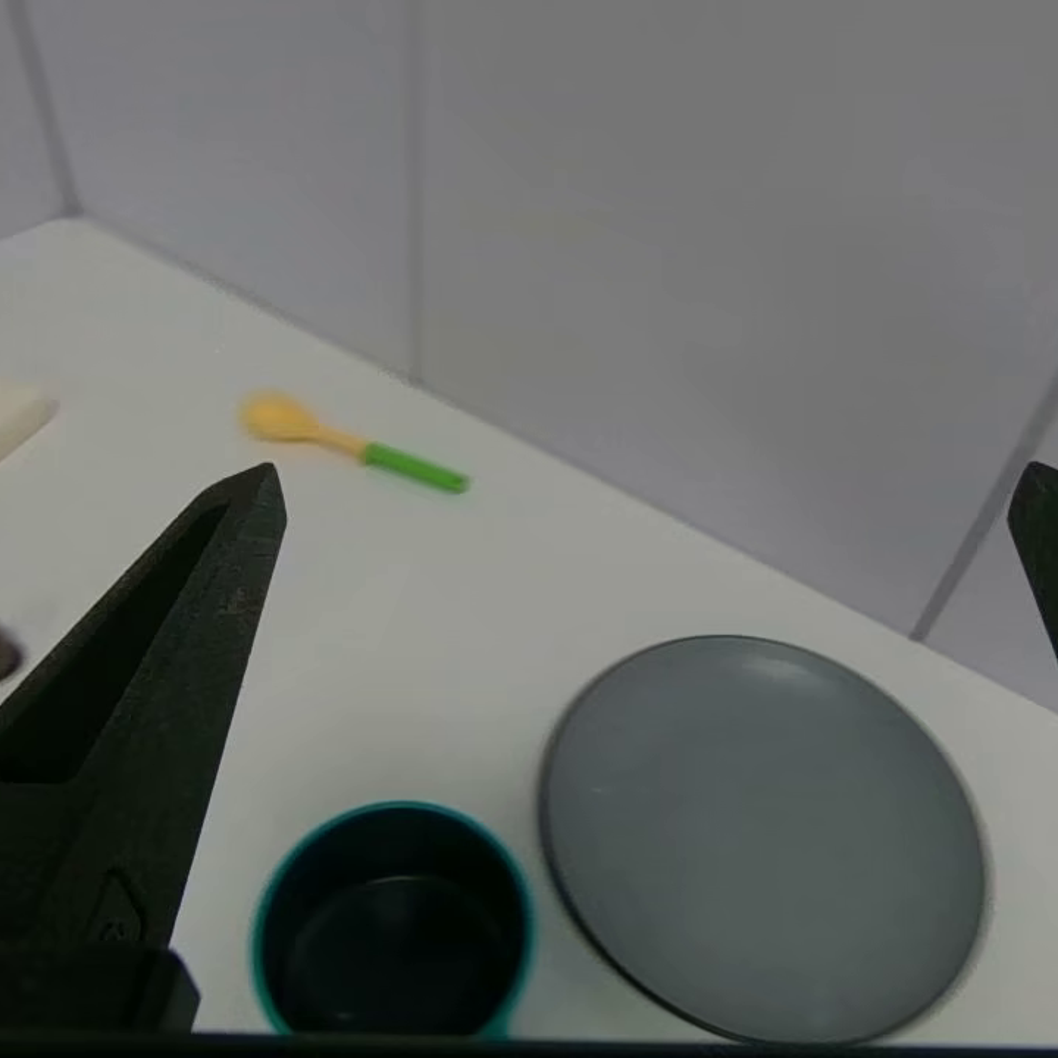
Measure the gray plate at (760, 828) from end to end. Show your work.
Physical size ≈ 22.8 cm
Edges: (568, 711), (958, 971)
Size in pixels = √((958 − 568)² + (971 − 711)²) = 469 px
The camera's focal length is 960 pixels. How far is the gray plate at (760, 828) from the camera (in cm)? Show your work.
Distance from the camera = focal length × physical size / size in pixels = 960 × 22.8 / 469 = 46.7 cm
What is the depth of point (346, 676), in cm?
54.1
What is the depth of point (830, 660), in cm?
60.4
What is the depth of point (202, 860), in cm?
44.8
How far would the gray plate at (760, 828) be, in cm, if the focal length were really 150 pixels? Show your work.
Distance from the camera = focal length × physical size / size in pixels = 150 × 22.8 / 469 = 7.3 cm
